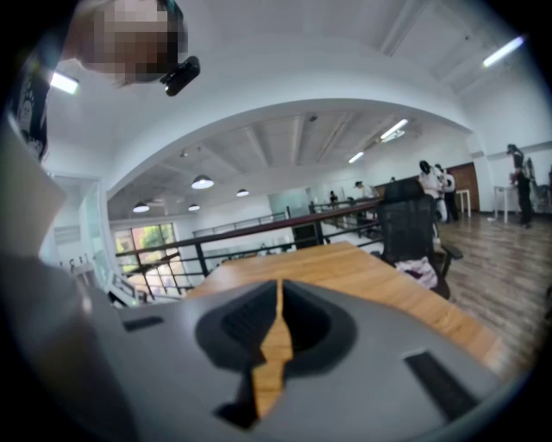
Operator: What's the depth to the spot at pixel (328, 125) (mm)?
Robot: The depth is 3550 mm.
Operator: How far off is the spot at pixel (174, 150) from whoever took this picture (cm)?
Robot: The depth is 127.8 cm.
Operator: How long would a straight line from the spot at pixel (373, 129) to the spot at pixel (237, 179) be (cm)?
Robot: Straight line: 630.3 cm.
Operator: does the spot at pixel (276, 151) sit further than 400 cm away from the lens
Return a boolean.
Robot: True
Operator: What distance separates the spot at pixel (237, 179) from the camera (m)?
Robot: Roughly 6.397 m.
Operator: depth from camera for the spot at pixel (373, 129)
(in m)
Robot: Close to 3.506 m.
